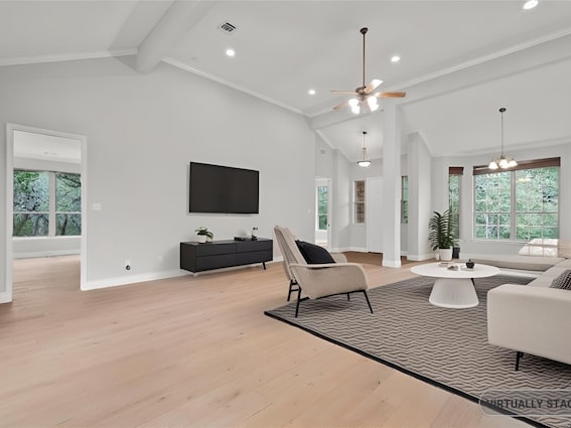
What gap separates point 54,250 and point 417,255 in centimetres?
954

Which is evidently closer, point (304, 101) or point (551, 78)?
point (551, 78)

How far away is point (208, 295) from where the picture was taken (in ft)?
13.5

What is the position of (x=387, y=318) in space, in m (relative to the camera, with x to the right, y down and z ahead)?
(1.04, 1.07, 3.16)

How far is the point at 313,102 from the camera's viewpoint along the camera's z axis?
7.16 m

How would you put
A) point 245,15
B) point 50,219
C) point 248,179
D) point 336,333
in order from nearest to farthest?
1. point 336,333
2. point 245,15
3. point 248,179
4. point 50,219

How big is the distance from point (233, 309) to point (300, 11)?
3822 millimetres

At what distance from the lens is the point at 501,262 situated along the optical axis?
4.61 metres

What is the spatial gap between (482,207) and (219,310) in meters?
7.76

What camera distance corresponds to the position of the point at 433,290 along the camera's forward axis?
12.6 ft

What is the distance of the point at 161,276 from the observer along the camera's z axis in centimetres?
516

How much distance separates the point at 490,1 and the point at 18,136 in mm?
8669

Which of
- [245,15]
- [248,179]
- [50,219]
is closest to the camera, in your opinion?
[245,15]

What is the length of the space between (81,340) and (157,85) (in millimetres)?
4107

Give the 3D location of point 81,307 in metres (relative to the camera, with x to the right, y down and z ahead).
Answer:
(-2.38, 1.09, 3.55)

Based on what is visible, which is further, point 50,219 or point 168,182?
point 50,219

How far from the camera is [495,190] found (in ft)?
26.3

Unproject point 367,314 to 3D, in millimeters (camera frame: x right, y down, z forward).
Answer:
(867, 1072, 3279)

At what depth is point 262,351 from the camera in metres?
2.43

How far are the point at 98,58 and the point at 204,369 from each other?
4640mm

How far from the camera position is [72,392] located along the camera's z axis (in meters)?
1.87

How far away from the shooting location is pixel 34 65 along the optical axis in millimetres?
3937

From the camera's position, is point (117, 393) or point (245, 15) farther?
point (245, 15)
